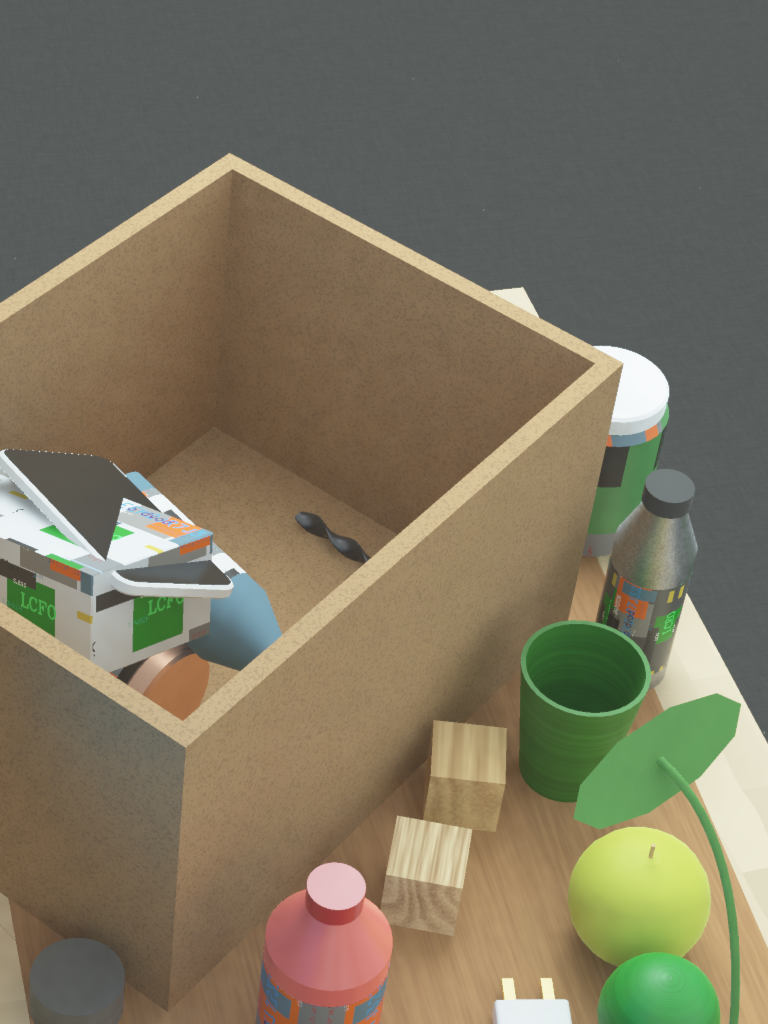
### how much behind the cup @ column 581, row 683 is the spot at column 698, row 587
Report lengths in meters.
Around 1.30 m, I think.

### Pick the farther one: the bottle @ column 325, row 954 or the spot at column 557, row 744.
The more distant is the spot at column 557, row 744.

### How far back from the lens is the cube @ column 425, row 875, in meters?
It's about 1.37 m away.

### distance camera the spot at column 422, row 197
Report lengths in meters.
3.28 m.

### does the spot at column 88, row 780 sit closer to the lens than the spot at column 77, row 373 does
yes

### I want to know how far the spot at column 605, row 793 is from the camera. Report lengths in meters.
That's 1.02 m.

